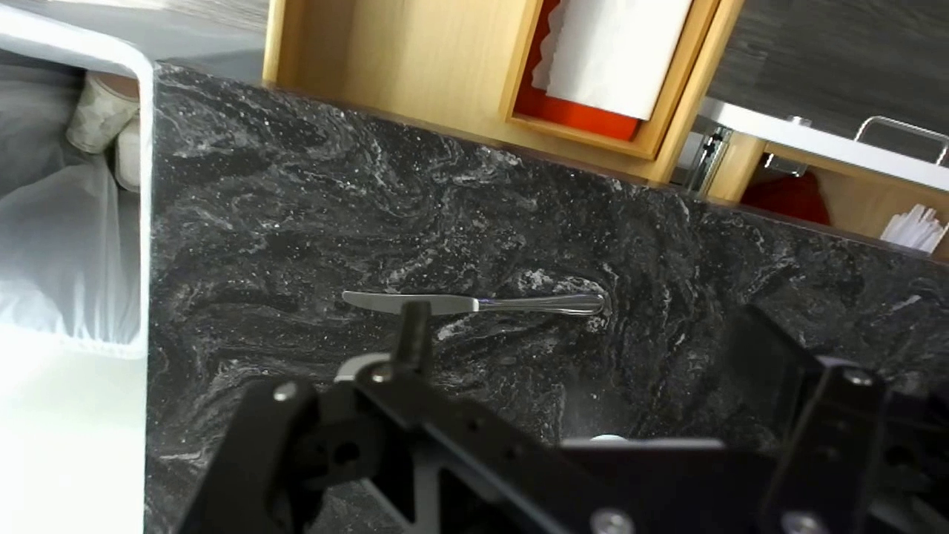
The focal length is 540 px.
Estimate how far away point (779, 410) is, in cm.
13.3
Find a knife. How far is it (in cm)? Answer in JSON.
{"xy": [545, 304], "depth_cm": 47.8}
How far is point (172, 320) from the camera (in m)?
0.473
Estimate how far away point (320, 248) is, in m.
0.450
